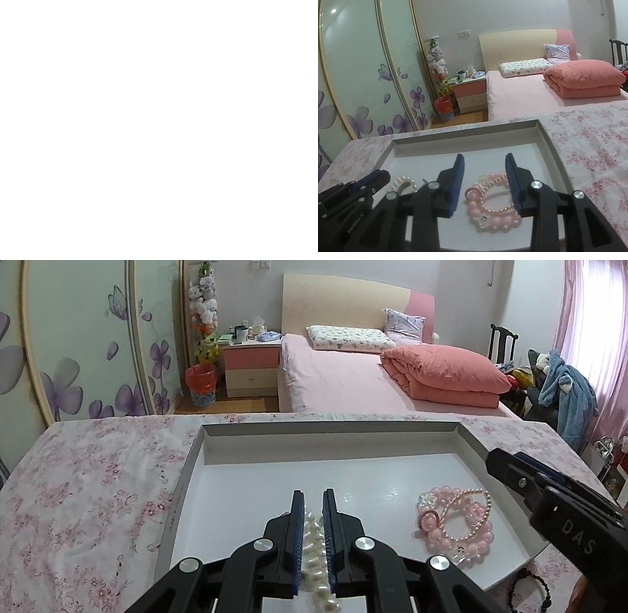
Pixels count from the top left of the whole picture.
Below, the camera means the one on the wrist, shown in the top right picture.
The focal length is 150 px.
Question: Which is nearer in depth, the surface at (x=406, y=96) or the surface at (x=489, y=110)?
Answer: the surface at (x=489, y=110)

Question: What's the as-the-crow-flies distance from the surface at (x=381, y=214) to the surface at (x=369, y=126)? No need to be exact.
Answer: approximately 4 ft

Question: Find the distance between the surface at (x=369, y=126) and the camera. No need to be exact.
Answer: approximately 3 ft

Question: does the camera sit more than 2 ft from the surface at (x=397, y=125)
Return a boolean.
Answer: true

Question: Tell me which of the surface at (x=454, y=5) and the surface at (x=381, y=214) sits nearer to the lens.
Answer: the surface at (x=381, y=214)

